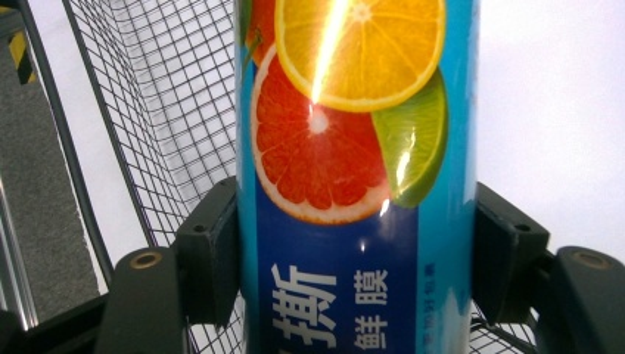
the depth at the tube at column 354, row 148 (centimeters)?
approx. 6.2 cm
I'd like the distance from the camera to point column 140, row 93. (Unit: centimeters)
approx. 25.2 cm
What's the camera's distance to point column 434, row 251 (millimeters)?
approx. 66 mm
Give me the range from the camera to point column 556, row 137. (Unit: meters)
approx. 0.231 m
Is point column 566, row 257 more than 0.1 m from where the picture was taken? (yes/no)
no
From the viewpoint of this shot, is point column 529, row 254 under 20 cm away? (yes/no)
yes
